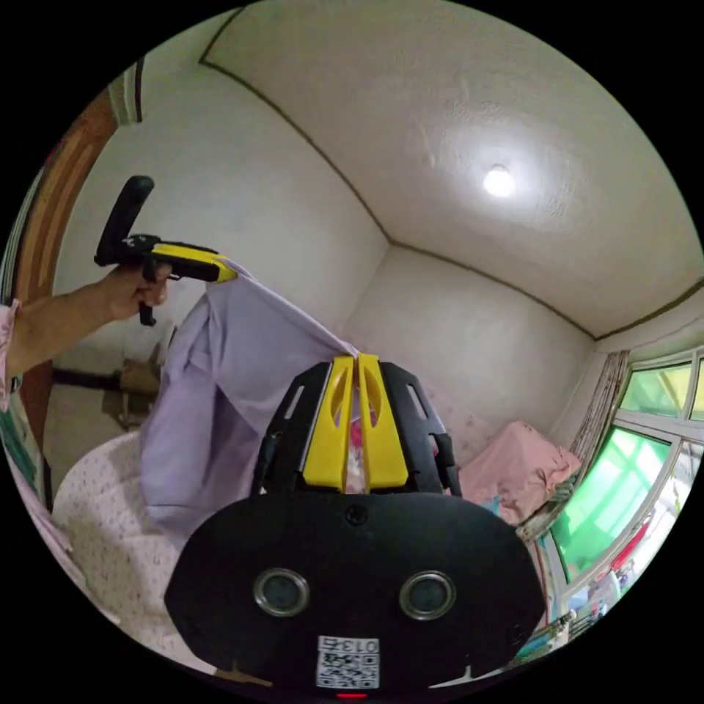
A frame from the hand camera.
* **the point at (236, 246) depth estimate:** 65.9 inches
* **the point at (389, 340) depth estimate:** 114.4 inches
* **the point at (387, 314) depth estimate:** 117.5 inches
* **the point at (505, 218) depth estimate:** 47.0 inches
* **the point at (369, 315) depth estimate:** 123.4 inches
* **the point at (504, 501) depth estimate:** 46.7 inches
